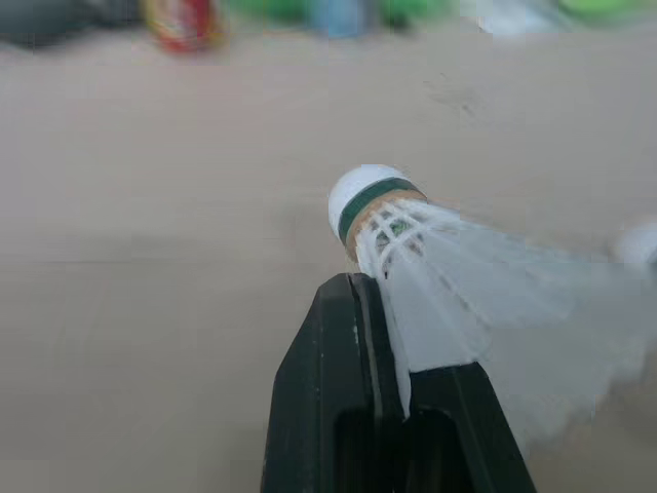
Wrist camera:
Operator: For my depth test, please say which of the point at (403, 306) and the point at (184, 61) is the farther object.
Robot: point at (184, 61)
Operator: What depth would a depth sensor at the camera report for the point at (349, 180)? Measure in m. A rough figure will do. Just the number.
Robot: 0.11
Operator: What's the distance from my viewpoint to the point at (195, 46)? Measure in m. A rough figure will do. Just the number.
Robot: 0.32
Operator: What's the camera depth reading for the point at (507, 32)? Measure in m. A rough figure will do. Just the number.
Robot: 0.30
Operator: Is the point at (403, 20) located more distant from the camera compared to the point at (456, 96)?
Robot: yep
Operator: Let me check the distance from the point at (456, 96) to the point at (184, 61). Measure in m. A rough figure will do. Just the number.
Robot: 0.21
